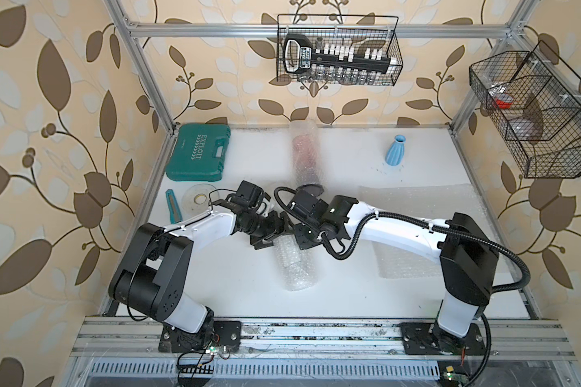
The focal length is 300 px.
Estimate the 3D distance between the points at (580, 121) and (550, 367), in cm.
60.1
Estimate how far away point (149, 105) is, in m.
1.131
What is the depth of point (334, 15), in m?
0.910
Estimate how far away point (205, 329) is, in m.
0.661
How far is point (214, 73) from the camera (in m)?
1.065
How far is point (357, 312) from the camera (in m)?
0.798
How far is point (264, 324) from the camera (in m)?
0.785
